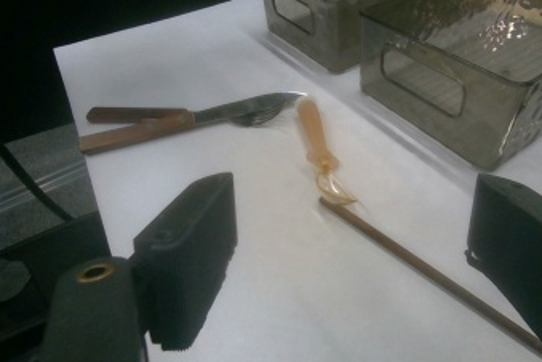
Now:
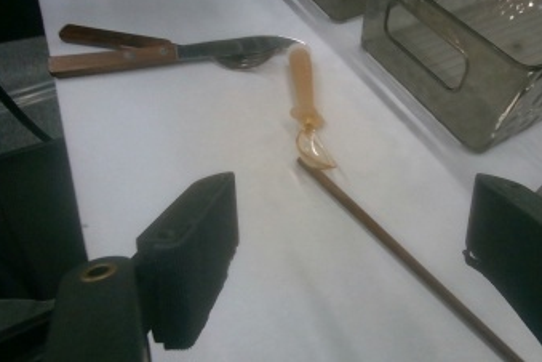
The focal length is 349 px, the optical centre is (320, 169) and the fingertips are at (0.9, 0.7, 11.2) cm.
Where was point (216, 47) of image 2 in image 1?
[229, 109]
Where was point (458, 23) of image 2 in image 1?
[450, 56]
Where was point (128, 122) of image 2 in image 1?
[155, 185]
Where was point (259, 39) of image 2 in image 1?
[267, 96]
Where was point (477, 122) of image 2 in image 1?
[483, 142]
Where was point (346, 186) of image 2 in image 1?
[369, 218]
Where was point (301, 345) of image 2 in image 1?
out of view
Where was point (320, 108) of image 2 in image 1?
[333, 150]
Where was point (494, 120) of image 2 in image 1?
[499, 138]
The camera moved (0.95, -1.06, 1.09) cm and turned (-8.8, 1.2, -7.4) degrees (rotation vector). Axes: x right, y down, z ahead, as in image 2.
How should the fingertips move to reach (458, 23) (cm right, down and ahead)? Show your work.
In image 1: (450, 56)
Lens distortion: small
With the camera's turn undone = (450, 56) rotated by (8.8, -1.2, 7.4) degrees = (467, 13)
Disparity in y = 13 - 23 = -10 px
Pixels from centre = 13 - 169 = -156 px
Depth = (focal length * move down - pixels from centre * move ahead) / disparity = (349 * (-1.06) - (-156) * 1.09) / (-10) = (-369.94 - (-170.04)) / (-10) = -199.9 / (-10) = 20.0 cm
Right of the camera = (x - centre x) * depth / focal length = (458 - 320) * 20.0 / 349 = 7.9 cm
Down from the camera = (y - centre y) * depth / focal length = (23 - 169) * 20.0 / 349 = -8.4 cm
Offset = (right, down, depth) - fingertips = (7.9, -8.4, 20.0) - (0.9, 0.7, 11.2) = (7.0, -9.1, 8.8) cm
Would the fingertips close on that exact spot? no
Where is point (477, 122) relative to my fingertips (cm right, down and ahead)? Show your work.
In image 1: (483, 142)
Lens distortion: small
With the camera's turn undone = (483, 142) rotated by (8.8, -1.2, 7.4) degrees = (483, 109)
Disparity in y = 109 - 122 = -13 px
Pixels from centre = 109 - 169 = -60 px
Depth = (focal length * move down - pixels from centre * move ahead) / disparity = (349 * (-1.06) - (-60) * 1.09) / (-13) = (-369.94 - (-65.4)) / (-13) = -304.54 / (-13) = 23.4 cm
Right of the camera = (x - centre x) * depth / focal length = (477 - 320) * 23.4 / 349 = 10.5 cm
Down from the camera = (y - centre y) * depth / focal length = (122 - 169) * 23.4 / 349 = -3.2 cm
Offset = (right, down, depth) - fingertips = (10.5, -3.2, 23.4) - (0.9, 0.7, 11.2) = (9.6, -3.9, 12.2) cm
Would the fingertips close on that exact spot? no
